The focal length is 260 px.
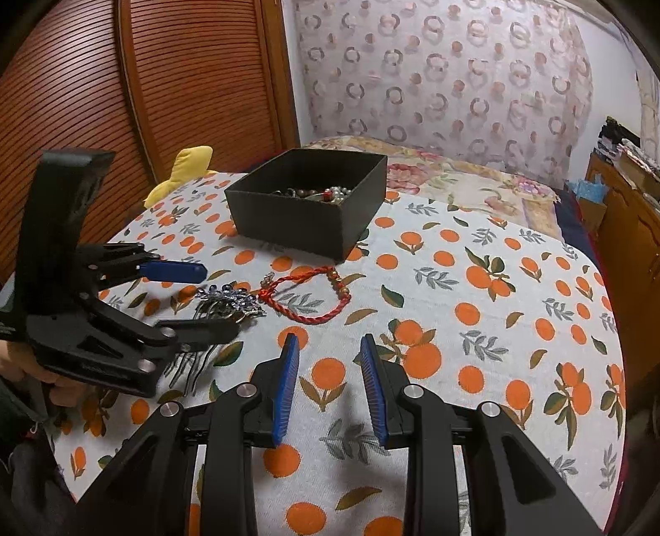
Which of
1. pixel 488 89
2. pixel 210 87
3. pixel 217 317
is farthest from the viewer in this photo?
pixel 488 89

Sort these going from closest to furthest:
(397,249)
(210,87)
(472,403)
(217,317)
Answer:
(472,403) < (217,317) < (397,249) < (210,87)

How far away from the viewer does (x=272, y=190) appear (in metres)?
0.300

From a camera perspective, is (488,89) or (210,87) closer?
(210,87)

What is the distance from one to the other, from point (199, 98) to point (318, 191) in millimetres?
870

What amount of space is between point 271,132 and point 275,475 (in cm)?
139.3

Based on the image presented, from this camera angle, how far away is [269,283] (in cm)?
20.7

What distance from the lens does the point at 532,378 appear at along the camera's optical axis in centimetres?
12.3

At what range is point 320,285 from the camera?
207 mm

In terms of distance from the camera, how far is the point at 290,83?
177.9 centimetres

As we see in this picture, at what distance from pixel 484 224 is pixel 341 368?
8.85 inches

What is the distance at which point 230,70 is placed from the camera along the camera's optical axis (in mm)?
818

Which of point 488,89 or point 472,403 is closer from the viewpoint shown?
point 472,403

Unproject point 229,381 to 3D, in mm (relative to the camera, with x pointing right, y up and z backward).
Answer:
(-67, -74, -149)

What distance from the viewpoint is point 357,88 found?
1.687m

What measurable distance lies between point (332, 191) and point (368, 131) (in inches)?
77.78

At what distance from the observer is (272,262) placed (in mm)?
232

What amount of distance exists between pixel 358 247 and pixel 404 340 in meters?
0.103

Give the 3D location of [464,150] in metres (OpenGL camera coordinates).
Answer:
(1.022, 0.906, -1.634)

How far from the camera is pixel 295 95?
6.236ft

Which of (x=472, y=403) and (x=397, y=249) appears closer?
(x=472, y=403)

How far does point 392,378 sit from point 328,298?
0.113 meters

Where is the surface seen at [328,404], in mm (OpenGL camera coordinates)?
(-1, -79, -135)
